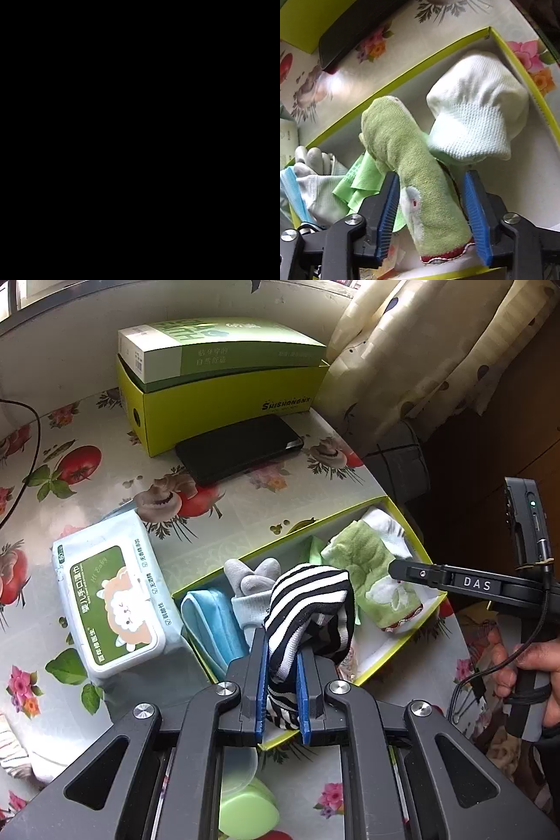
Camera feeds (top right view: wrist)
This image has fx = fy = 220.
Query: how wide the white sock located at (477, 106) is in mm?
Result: 74 millimetres.
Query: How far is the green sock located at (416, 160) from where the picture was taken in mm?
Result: 127 millimetres.
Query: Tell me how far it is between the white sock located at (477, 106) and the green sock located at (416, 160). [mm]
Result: 50 millimetres.
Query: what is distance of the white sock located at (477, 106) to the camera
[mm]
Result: 134 millimetres.
